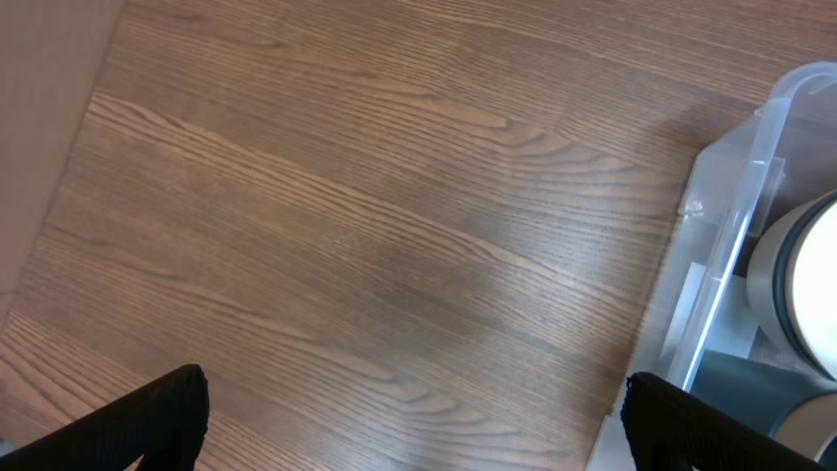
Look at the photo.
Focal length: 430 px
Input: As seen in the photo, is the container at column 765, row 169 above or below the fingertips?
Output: In the photo, the container at column 765, row 169 is above the fingertips.
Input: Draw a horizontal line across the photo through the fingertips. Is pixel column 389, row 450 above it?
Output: No.
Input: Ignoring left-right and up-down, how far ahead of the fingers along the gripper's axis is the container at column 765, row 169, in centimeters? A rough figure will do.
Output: 19 centimeters or so.
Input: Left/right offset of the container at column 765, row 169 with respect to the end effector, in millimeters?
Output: 223 millimeters to the right.
